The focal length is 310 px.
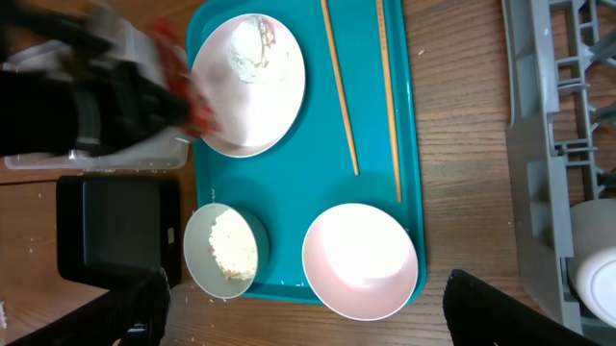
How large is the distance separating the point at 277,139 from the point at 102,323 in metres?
0.330

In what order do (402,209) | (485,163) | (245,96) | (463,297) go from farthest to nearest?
(245,96)
(402,209)
(485,163)
(463,297)

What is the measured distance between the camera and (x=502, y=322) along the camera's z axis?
6.8 centimetres

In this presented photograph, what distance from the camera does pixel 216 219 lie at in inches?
17.31

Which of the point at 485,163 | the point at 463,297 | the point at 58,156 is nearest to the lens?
the point at 463,297

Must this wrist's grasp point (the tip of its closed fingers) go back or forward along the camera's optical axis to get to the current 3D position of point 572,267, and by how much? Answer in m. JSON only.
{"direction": "forward", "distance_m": 0.105}

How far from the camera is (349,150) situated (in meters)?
0.365

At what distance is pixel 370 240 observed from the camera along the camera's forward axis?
34.8 cm

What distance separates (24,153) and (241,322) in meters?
0.333

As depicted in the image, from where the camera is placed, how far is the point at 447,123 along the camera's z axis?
32.3cm

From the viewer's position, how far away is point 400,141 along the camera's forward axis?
0.339 metres

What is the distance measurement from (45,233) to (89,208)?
0.565 feet

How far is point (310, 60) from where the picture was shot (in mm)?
385

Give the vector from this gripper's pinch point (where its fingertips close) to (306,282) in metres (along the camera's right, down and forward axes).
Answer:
(0.002, 0.104, 0.297)

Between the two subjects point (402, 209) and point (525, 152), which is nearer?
point (525, 152)

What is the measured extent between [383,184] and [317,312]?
0.183m

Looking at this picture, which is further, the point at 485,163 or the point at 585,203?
the point at 485,163

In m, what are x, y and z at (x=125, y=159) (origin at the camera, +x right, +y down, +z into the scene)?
(-0.223, -0.016, 0.385)

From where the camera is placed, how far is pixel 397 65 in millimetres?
338

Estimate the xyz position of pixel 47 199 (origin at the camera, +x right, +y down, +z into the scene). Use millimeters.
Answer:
(-539, 58, 647)

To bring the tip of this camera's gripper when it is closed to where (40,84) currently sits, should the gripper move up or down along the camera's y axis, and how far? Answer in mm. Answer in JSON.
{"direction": "up", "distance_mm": 100}

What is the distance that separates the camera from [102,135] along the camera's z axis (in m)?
0.262

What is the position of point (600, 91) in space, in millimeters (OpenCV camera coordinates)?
(254, -69, 266)

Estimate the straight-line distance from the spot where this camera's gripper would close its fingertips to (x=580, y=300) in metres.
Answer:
0.218

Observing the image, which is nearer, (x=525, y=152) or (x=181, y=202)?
(x=525, y=152)

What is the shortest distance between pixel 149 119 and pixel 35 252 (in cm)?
63.5

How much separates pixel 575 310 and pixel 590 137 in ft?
0.485
